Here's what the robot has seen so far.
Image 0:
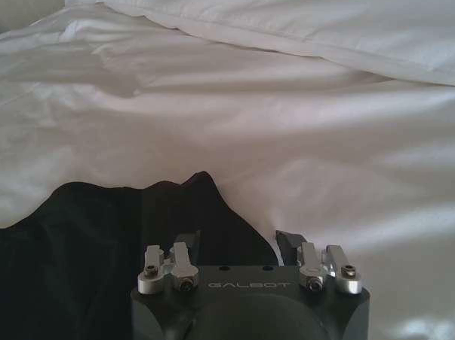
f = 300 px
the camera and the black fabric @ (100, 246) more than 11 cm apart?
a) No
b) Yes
b)
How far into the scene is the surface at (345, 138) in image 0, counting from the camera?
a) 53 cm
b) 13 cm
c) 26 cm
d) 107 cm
c)
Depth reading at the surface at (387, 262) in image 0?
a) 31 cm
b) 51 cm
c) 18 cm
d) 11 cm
c)
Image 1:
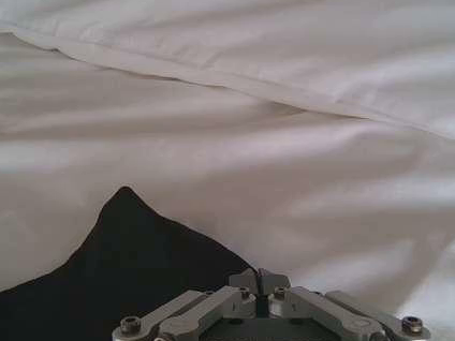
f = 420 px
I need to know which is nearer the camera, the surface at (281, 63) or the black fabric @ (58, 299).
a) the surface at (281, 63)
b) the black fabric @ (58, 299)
b)
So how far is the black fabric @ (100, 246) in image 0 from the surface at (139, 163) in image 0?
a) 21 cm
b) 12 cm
b)
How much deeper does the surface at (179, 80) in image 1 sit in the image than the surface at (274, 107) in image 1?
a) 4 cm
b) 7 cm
b)
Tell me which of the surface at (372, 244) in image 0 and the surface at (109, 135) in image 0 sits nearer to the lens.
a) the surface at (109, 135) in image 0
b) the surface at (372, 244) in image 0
b)
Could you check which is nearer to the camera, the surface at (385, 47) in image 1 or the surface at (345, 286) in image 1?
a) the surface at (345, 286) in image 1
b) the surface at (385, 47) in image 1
a)
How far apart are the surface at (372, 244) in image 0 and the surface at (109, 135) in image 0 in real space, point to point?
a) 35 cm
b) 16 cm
a)
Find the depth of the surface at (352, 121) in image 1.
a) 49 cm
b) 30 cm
b)
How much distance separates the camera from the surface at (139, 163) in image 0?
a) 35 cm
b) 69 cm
a)
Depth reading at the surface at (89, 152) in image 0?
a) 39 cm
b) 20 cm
a)
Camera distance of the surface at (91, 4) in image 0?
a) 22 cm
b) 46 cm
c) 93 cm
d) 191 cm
c)
